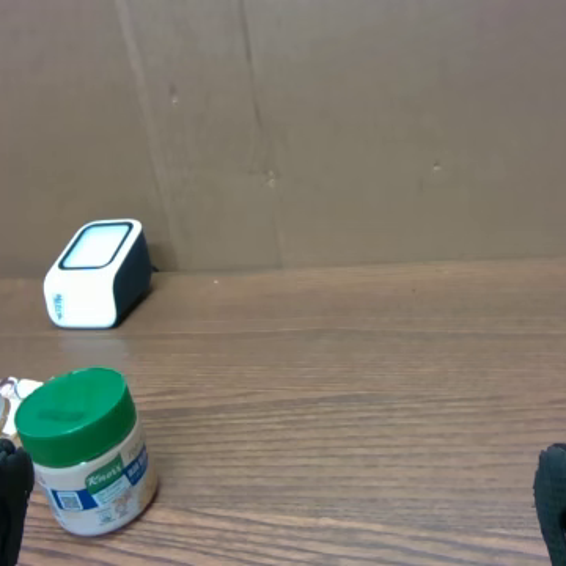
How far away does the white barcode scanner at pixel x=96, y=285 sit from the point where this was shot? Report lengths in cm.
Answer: 55.6 cm.
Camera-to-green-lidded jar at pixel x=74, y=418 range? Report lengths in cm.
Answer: 29.0 cm.
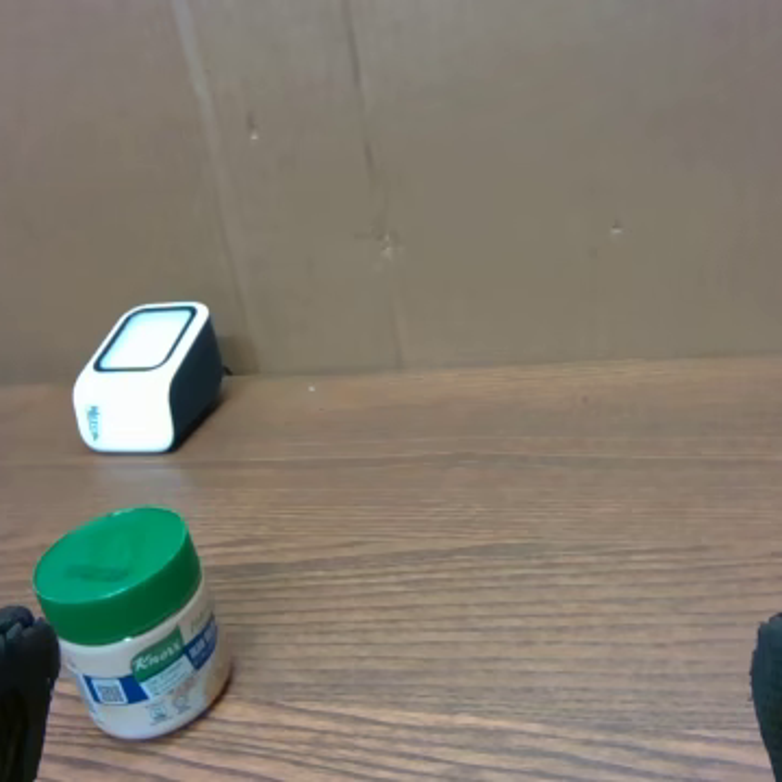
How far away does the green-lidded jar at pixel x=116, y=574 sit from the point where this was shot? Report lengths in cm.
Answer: 29.2 cm.
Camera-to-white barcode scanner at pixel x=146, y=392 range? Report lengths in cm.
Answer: 55.6 cm.
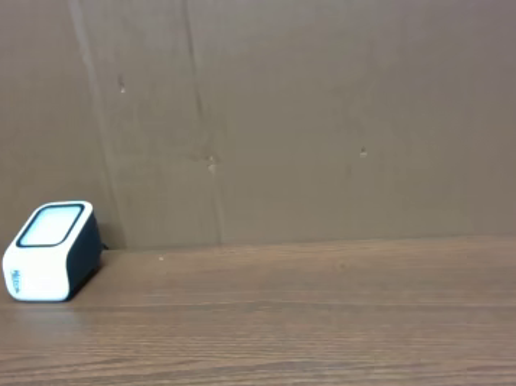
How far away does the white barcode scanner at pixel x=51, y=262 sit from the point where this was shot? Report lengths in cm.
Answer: 55.5 cm.
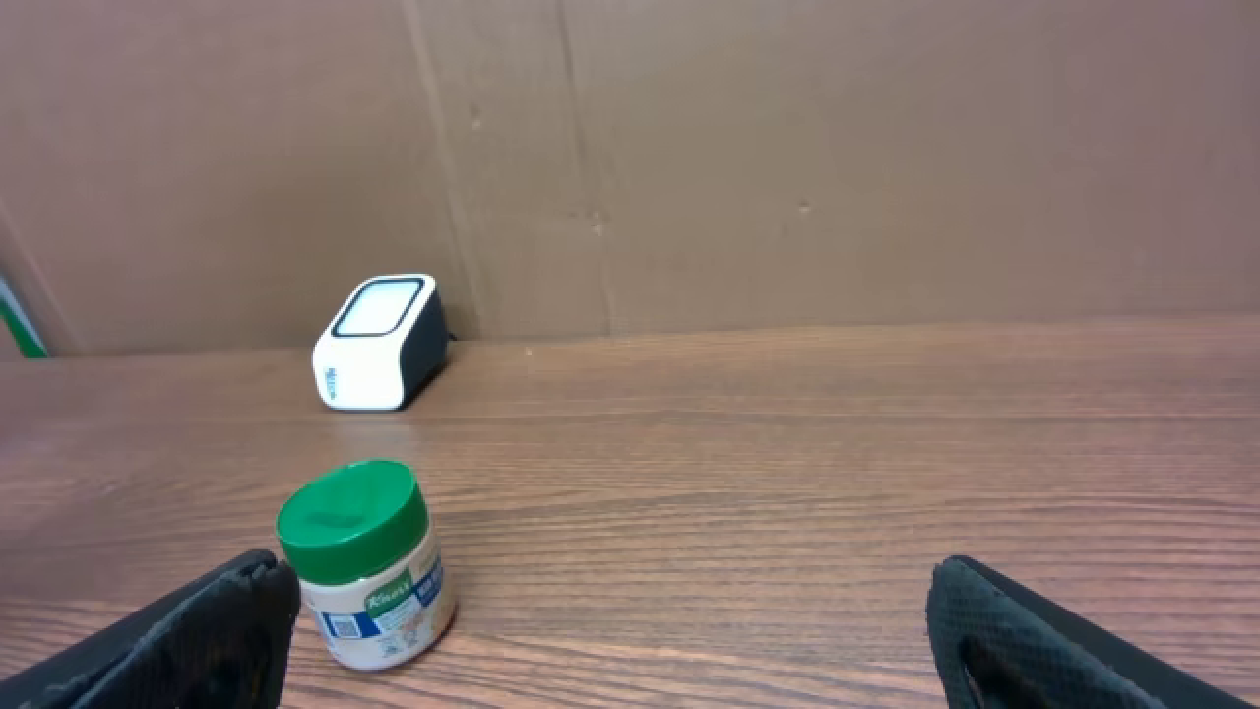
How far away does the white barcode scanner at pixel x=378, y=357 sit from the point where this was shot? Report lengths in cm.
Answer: 55.5 cm.
